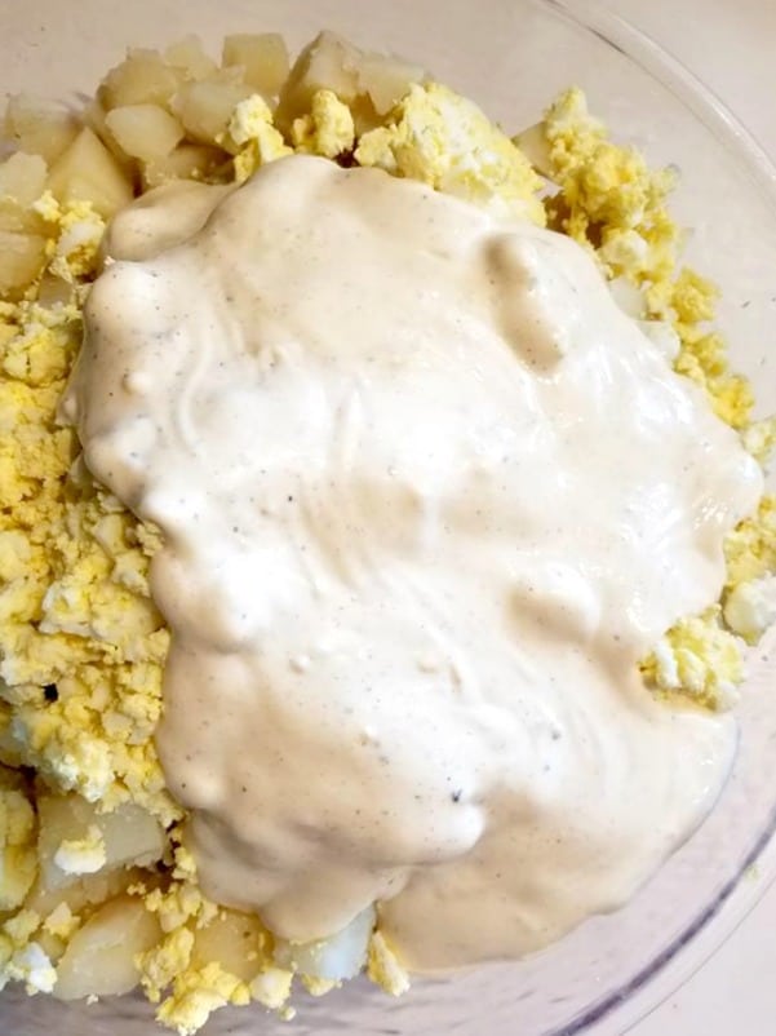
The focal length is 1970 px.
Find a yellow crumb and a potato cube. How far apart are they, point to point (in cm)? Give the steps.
Yellow crumb: at (324, 127), depth ≈ 41.1 cm
Potato cube: at (114, 831), depth ≈ 40.0 cm
Difference in the image plane ≈ 15.1 cm
Depth difference = 41.1 - 40.0 = 1.1 cm
Straight-line distance = sqrt(difference in the image plane^2 + depth difference^2) = sqrt(15.1^2 + 1.1^2) = 15.1 cm
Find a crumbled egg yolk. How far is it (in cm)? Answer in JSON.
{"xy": [453, 151], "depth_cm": 40.3}
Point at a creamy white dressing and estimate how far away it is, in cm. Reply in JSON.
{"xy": [409, 557], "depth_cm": 37.9}
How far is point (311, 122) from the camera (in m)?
0.418
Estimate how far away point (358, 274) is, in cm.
38.6
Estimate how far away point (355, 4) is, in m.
0.488
